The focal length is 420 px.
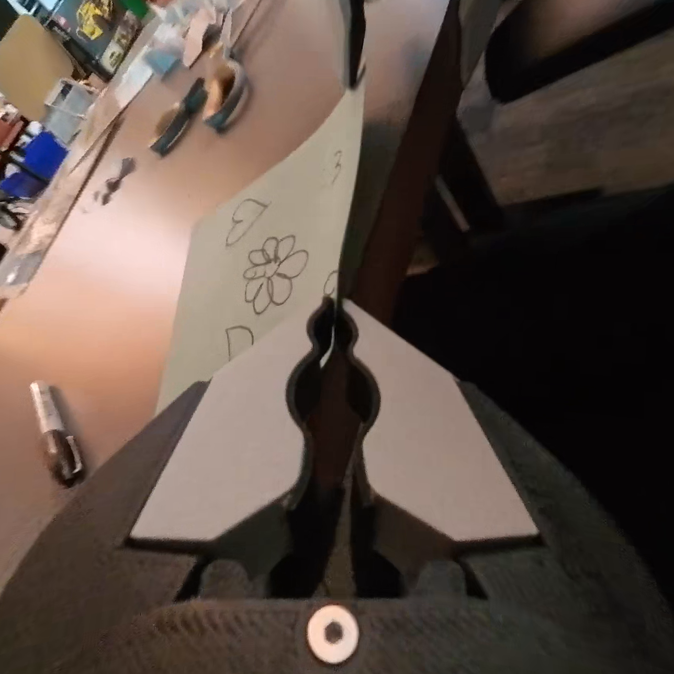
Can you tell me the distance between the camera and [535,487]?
0.236 feet

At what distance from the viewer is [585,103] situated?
111.1 centimetres

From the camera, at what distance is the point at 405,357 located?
0.344 feet

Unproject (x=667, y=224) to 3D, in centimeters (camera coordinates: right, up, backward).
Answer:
(19.4, 6.6, -24.8)

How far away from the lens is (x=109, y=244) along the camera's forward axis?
1.284 feet

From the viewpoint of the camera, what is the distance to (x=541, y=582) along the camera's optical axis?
5.8 centimetres

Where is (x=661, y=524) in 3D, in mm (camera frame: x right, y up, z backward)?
(147, -85, -189)

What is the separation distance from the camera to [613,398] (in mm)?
226

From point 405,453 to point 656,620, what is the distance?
0.041 m

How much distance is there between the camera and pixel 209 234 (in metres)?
0.262

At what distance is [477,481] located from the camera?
7.3 cm

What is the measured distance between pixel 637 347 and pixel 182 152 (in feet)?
1.228

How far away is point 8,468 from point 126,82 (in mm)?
635

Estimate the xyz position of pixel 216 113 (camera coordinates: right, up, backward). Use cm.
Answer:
(-9.3, 17.2, -32.9)

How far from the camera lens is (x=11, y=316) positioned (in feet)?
1.631
